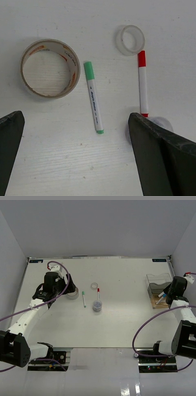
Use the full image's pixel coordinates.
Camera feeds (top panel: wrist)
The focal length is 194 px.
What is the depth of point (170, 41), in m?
0.39
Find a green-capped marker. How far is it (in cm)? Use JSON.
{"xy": [94, 100], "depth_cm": 32.5}
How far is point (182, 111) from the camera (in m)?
0.39
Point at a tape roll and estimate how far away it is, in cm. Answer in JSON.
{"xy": [72, 67], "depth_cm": 30.1}
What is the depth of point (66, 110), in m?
0.32
